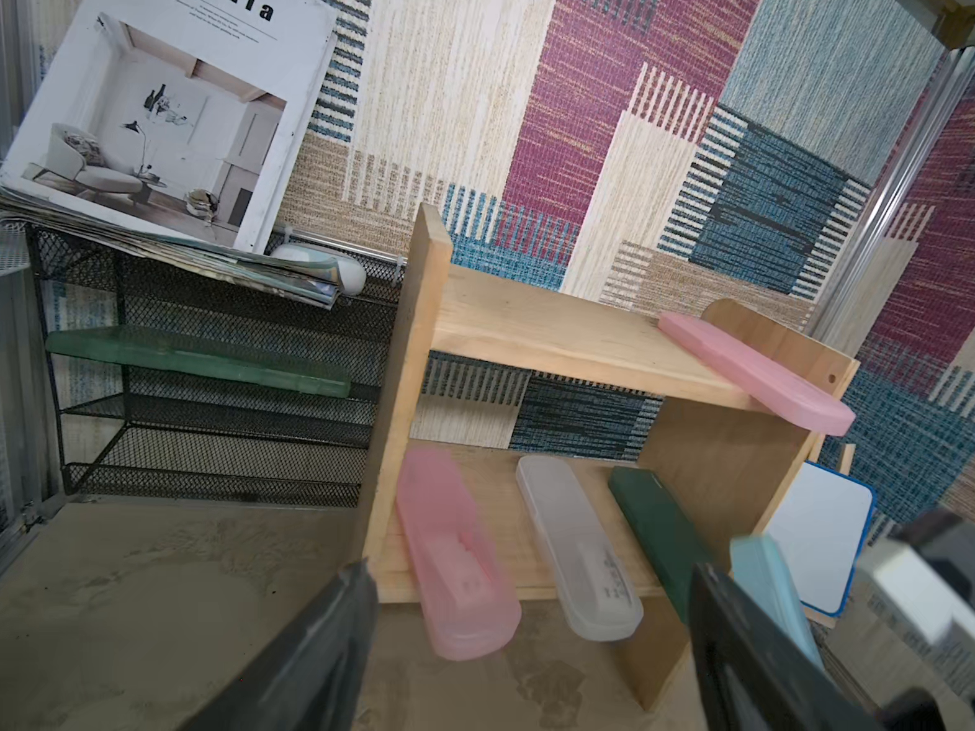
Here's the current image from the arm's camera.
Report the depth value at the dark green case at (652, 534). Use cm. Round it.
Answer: 47 centimeters
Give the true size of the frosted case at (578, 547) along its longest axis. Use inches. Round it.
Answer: 8 inches
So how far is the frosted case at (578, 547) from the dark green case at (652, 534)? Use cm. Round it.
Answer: 10 centimeters
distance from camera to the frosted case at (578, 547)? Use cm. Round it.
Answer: 42 centimeters
